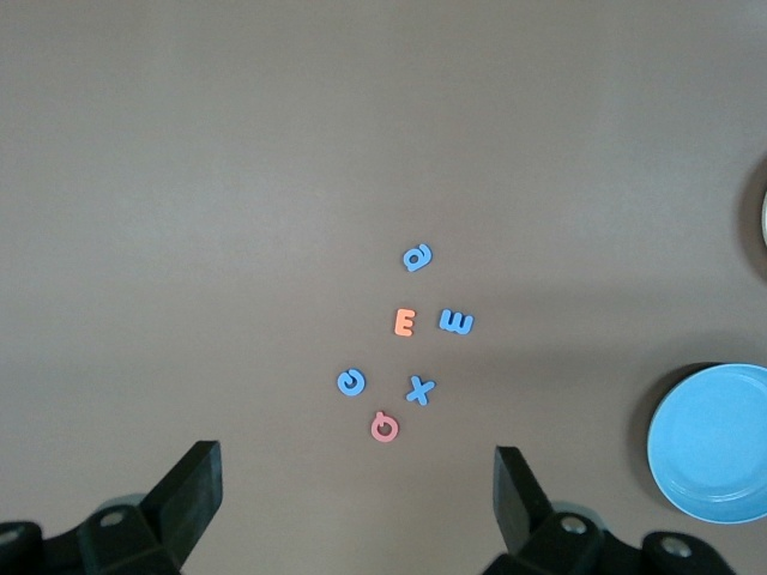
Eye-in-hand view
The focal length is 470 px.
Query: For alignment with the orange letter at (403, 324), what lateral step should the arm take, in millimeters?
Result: Right 29 millimeters
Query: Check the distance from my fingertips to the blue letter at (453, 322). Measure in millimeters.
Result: 406 millimeters
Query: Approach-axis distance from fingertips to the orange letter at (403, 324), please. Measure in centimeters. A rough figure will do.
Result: 40 centimeters
